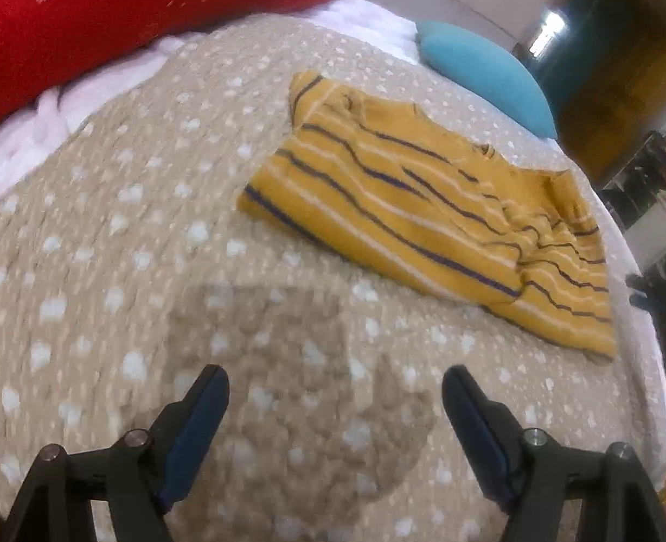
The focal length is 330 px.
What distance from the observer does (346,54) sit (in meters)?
0.45

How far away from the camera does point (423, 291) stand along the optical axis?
0.23 m

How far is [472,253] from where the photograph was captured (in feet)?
0.77

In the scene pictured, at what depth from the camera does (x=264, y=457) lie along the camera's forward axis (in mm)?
132

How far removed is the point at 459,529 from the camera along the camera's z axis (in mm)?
141

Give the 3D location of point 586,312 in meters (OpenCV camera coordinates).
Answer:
(0.254, 0.040, 0.263)

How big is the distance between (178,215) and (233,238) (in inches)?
1.56

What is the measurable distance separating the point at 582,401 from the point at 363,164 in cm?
29.6

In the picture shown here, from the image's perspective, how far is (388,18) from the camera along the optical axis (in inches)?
34.52

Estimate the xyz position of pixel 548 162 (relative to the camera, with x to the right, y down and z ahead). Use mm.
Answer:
(452, -231, 570)

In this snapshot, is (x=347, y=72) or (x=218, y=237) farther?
(x=347, y=72)

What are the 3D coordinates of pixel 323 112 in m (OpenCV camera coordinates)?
(-0.008, -0.137, 0.266)

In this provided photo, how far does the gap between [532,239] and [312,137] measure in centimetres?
21.2

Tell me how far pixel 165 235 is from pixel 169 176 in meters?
0.06

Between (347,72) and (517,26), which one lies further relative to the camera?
(517,26)

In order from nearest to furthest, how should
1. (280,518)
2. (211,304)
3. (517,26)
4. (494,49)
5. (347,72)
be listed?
(280,518), (211,304), (347,72), (494,49), (517,26)

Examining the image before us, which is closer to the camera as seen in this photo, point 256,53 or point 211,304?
point 211,304

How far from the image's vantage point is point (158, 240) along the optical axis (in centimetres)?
17.7

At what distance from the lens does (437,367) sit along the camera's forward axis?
0.655 feet

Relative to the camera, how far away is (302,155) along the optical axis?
8.96 inches

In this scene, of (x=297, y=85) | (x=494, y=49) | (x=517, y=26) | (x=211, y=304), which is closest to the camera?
(x=211, y=304)

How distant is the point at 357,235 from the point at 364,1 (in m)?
1.26

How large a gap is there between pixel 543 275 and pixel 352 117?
22.7 cm
